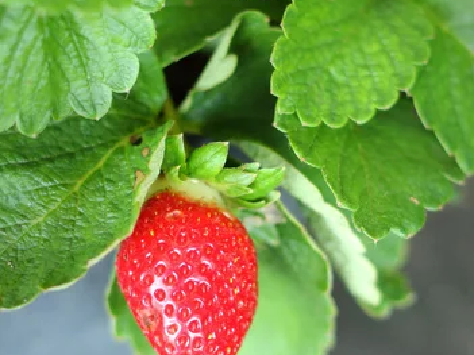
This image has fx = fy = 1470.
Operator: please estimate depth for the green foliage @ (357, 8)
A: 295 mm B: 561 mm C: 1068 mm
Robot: A
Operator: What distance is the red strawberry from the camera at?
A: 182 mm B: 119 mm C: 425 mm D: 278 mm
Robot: D
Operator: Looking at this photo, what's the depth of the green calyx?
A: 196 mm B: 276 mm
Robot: B
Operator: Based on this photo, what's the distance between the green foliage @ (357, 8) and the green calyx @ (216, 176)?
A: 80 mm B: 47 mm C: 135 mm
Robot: B
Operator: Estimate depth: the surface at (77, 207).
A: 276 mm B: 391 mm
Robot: A
